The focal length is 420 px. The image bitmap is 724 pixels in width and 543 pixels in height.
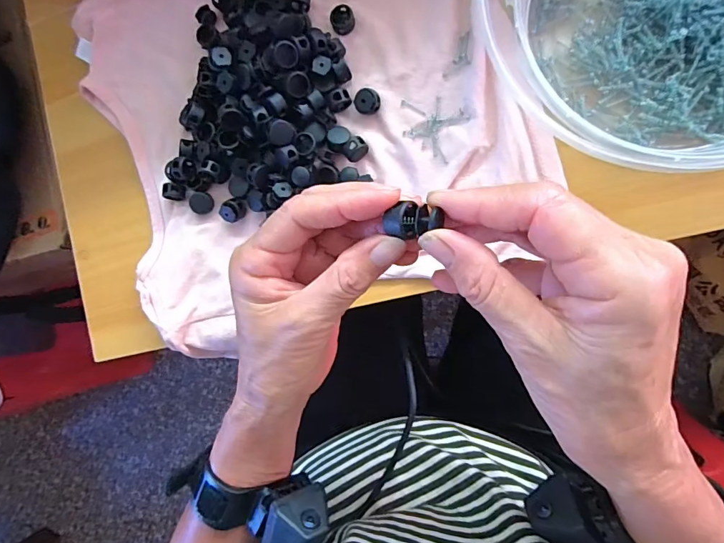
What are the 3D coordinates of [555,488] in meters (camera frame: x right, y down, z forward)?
(0.112, 0.126, 0.243)

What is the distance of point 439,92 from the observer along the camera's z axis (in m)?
0.301

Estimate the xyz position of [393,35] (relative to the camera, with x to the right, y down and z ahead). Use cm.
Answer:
(2.2, -17.0, 30.7)

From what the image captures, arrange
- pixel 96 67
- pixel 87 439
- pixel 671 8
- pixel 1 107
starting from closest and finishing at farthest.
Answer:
pixel 671 8 → pixel 96 67 → pixel 1 107 → pixel 87 439

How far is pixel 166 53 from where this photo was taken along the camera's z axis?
330 mm

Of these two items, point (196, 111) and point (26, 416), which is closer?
point (196, 111)

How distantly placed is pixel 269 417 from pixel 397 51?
0.262 metres

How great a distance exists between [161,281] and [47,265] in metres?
0.242

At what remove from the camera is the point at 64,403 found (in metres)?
0.945

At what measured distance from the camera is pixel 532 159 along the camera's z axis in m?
0.289

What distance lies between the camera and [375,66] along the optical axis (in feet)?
1.009

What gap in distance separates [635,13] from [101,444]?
1161 mm

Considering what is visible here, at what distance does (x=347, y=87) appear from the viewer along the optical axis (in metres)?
0.306

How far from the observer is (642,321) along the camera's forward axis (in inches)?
5.54

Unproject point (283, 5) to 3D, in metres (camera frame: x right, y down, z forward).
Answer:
(-0.058, -0.195, 0.310)

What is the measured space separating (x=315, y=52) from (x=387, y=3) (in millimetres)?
67

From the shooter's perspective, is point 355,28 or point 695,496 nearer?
point 695,496

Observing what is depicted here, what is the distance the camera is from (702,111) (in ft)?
0.872

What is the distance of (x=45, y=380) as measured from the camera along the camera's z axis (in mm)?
805

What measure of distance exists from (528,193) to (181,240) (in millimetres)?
267

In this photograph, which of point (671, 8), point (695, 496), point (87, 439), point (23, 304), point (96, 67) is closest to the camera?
point (695, 496)

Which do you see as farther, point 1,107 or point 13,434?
point 13,434

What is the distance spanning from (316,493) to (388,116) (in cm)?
25.5
